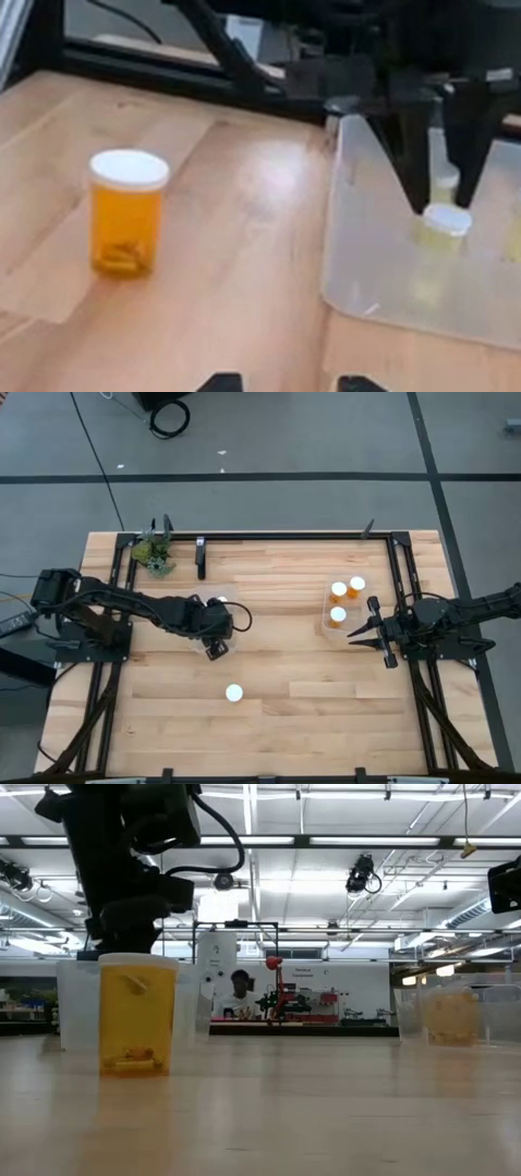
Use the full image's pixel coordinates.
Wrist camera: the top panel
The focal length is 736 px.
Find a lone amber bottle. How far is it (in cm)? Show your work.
Position in the image: (130, 211)
Opposite edges: (130, 150), (130, 277)
Apparent size = 277 - 150 = 127 px
Actual size ~ 7.5 cm
Distance = focal length * actual size / apparent size = 736 * 7.5 / 127 = 43.5 cm
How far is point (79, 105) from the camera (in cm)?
68.3
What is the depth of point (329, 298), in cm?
44.2
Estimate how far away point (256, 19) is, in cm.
107.2
